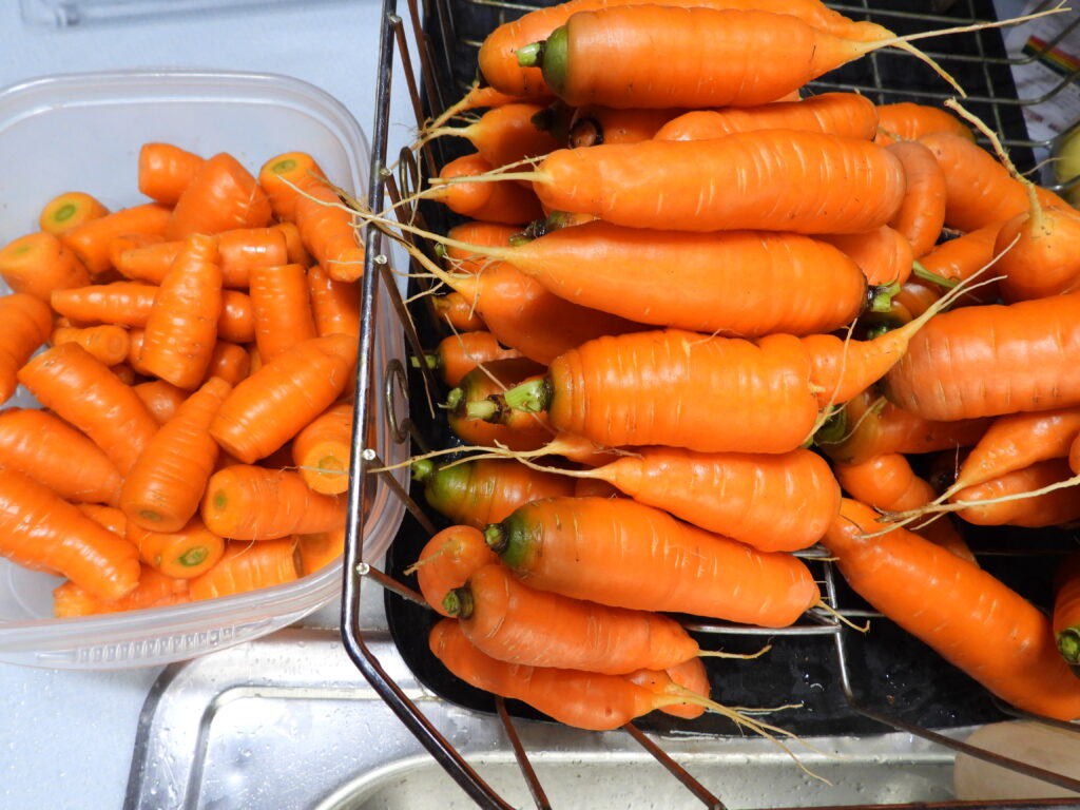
Do you think the trimmed carrot piece at x=267, y=504 or the tapered carrot at x=650, y=563 is closer to the camera?
a: the trimmed carrot piece b: the tapered carrot
b

I'm wondering whether the tapered carrot at x=650, y=563 is less wide than 80 millimeters.
a: No b: Yes
b

The trimmed carrot piece at x=267, y=504, length end to end?
a: 69 millimeters b: 210 millimeters c: 120 millimeters d: 367 millimeters
a

Give an estimate of the overall length of the tapered carrot at x=650, y=563.
a: 84 millimeters b: 230 millimeters c: 139 millimeters
c

I'm about to grab the trimmed carrot piece at x=267, y=504. How wide is it? A rough figure will do.
34 millimeters.

